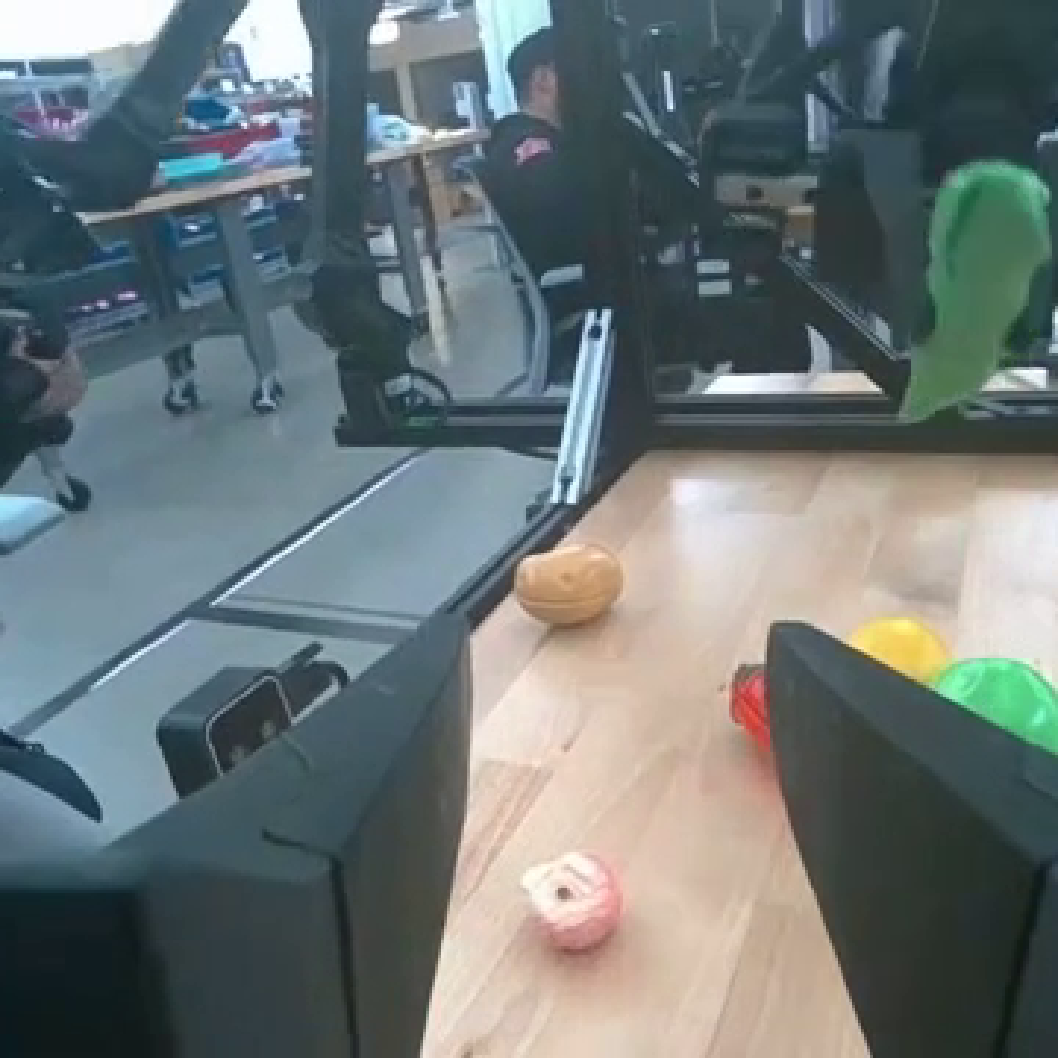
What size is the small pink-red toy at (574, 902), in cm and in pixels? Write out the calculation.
Physical size ~ 2.9 cm
Opposite edges: (534, 919), (619, 885)
Size in the image = sqrt((619 - 534)**2 + (919 - 885)**2) = 92 px
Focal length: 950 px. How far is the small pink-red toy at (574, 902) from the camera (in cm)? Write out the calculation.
Depth = focal length * physical size / size in the image = 950 * 2.9 / 92 = 29.9 cm
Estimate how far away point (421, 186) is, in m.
5.086
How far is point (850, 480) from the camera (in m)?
0.618
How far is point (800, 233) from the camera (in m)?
0.359
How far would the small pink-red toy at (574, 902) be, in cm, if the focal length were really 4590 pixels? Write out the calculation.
Depth = focal length * physical size / size in the image = 4590 * 2.9 / 92 = 144.7 cm
